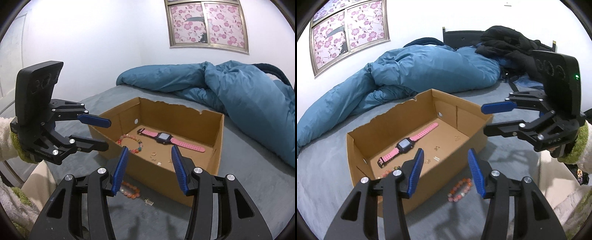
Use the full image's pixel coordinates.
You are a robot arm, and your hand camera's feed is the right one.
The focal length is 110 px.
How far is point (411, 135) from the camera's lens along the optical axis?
35.2 cm

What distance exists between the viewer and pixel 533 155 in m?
0.25

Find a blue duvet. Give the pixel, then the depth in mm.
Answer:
(426, 70), 437 mm

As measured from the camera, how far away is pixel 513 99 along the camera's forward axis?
0.512 ft

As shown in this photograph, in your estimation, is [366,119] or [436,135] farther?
[366,119]

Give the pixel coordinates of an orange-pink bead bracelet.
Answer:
(460, 189)

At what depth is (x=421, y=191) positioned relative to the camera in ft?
0.52

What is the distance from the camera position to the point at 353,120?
0.48 metres

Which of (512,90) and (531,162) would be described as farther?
(512,90)

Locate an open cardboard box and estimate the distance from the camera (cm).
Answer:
(426, 184), 15.7 cm

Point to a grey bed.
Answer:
[324, 175]

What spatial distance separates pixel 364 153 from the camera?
10.51 inches

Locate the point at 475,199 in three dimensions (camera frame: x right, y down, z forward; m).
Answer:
(0.066, 0.154, 0.196)

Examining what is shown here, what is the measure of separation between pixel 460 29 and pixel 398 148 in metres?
1.48

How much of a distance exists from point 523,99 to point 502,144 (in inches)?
7.38

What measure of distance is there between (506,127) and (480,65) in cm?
62.0

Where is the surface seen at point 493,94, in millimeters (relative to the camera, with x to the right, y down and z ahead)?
(252, -159, 540)

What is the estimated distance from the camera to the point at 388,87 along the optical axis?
55.9 cm

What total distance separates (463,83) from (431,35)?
149.2cm

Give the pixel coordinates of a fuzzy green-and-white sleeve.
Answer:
(579, 149)

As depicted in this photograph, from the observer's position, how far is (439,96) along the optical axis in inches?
13.49

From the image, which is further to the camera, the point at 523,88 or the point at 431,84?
the point at 523,88
